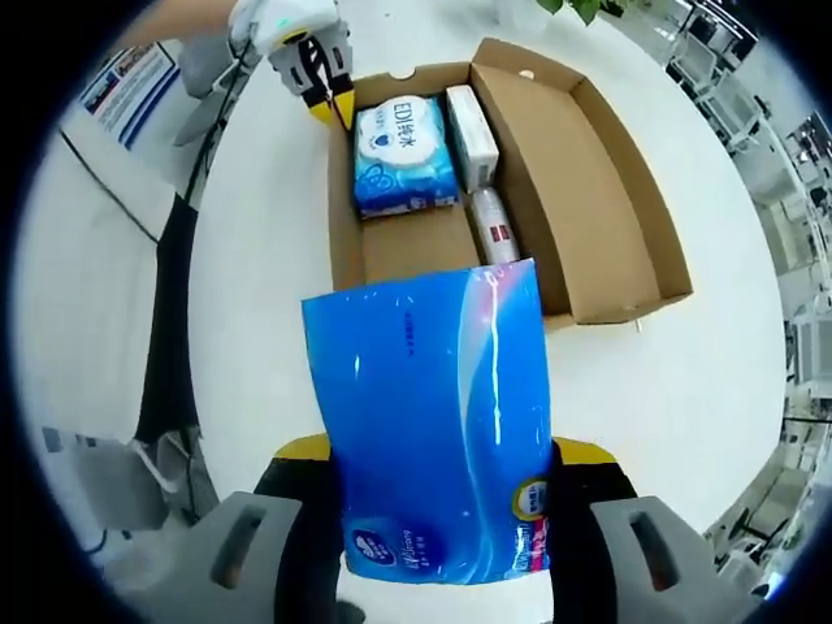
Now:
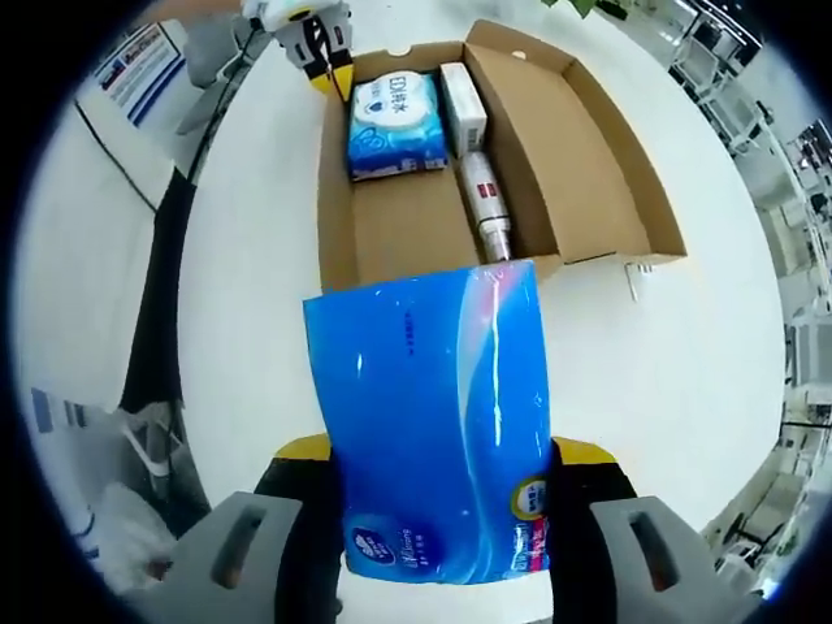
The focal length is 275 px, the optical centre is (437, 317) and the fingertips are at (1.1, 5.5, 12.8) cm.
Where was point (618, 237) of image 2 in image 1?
[628, 287]
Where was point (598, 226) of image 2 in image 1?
[609, 278]
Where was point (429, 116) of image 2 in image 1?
[438, 150]
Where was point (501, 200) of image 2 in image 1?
[513, 244]
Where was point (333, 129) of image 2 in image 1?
[337, 160]
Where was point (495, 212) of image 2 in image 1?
[508, 256]
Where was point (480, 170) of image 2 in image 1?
[492, 211]
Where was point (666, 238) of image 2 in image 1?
[674, 277]
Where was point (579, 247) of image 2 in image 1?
[590, 304]
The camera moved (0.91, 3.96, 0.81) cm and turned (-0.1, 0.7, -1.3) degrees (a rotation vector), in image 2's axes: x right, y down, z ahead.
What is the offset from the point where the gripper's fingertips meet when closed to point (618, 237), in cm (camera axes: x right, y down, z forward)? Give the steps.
In image 1: (628, 287)
Lens distortion: too large to triangulate
Depth: about 19.1 cm
Right of the camera: about 15.4 cm
Down from the camera: about -6.9 cm
From the fingertips = (right, down, depth) - fingertips = (15.4, -6.9, 19.1) - (1.1, 5.5, 12.8) = (14.3, -12.4, 6.3) cm
Between the fingers? no
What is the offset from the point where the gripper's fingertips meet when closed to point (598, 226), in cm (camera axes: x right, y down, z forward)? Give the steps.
In image 1: (609, 278)
Lens distortion: too large to triangulate
Depth: about 18.2 cm
Right of the camera: about 12.7 cm
Down from the camera: about -7.2 cm
From the fingertips = (right, down, depth) - fingertips = (12.7, -7.2, 18.2) - (1.1, 5.5, 12.8) = (11.6, -12.7, 5.4) cm
Between the fingers? no
